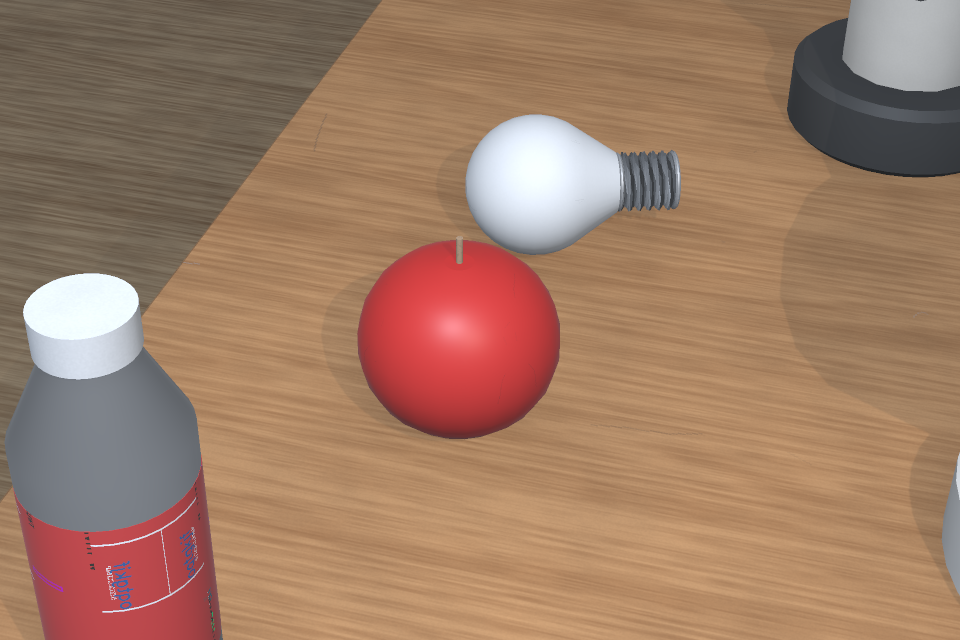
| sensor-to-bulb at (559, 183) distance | 67.0 centimetres |
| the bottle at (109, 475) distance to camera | 44.0 centimetres |
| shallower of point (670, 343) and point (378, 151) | point (670, 343) |
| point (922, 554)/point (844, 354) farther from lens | point (844, 354) |
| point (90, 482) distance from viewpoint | 43.9 centimetres |
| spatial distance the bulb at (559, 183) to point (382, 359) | 13.3 centimetres |
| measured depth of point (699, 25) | 88.7 centimetres |
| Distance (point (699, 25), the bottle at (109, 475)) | 53.7 centimetres |
